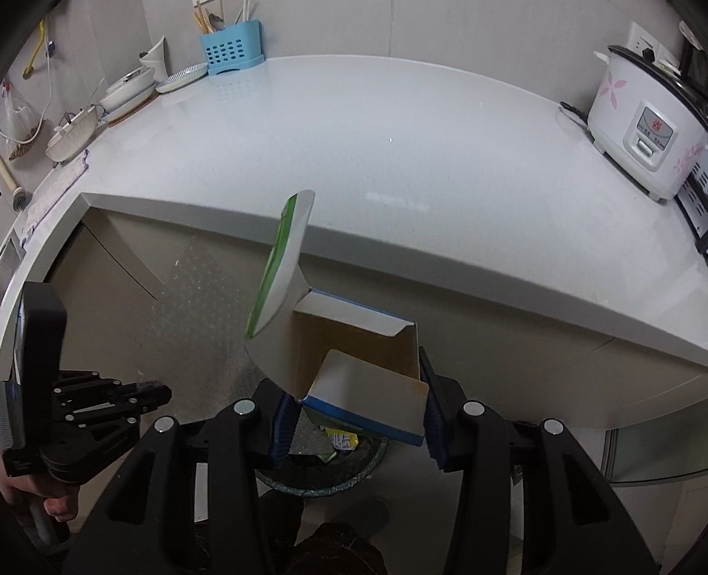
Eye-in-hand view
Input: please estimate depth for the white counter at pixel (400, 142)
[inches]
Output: 9.9 in.
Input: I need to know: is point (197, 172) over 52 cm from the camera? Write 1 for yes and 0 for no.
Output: 0
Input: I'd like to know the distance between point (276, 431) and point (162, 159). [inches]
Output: 14.5 in.
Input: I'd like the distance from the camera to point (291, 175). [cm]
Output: 22.6 cm.
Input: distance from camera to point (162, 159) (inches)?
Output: 10.7 in.
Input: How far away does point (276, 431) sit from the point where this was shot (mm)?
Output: 71 mm.
